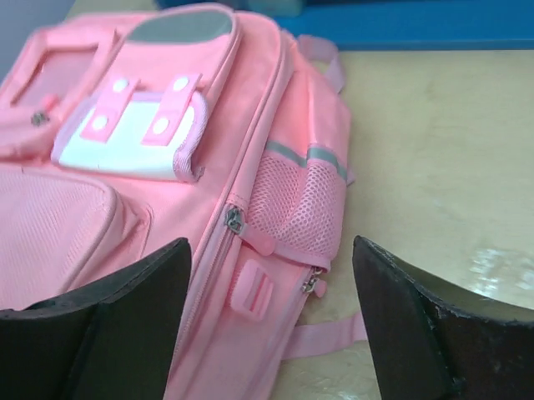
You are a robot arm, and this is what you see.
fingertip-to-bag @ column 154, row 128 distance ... 0.11 m
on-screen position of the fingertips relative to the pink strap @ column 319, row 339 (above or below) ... above
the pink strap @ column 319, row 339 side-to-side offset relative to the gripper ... 0.04 m right
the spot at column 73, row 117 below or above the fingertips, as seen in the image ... above
